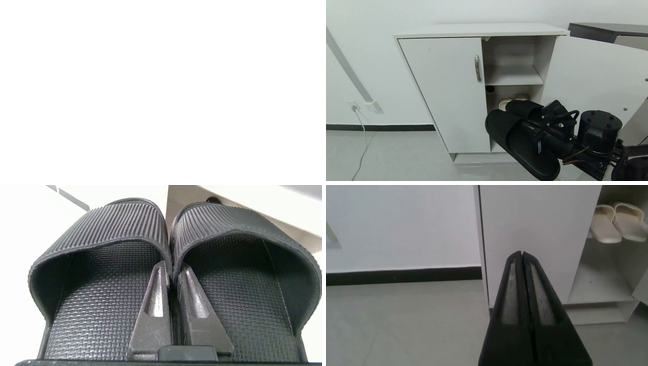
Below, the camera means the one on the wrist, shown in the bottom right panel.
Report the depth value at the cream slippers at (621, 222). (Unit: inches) 19.8
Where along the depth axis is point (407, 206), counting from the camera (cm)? 64.4
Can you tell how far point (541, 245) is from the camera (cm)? 43.7
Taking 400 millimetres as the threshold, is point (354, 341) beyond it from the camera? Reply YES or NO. YES.
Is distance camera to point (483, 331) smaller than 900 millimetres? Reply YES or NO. YES.
